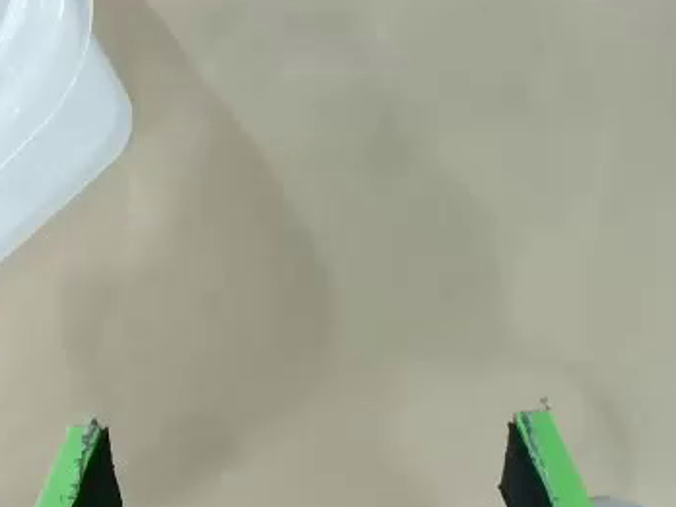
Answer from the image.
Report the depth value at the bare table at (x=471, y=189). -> roughly 24.5 cm
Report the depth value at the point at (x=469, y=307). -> roughly 24.1 cm
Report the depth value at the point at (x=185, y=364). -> roughly 24.6 cm
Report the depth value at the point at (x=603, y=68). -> roughly 24.6 cm
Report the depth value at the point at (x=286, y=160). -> roughly 25.1 cm
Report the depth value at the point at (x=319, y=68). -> roughly 25.3 cm
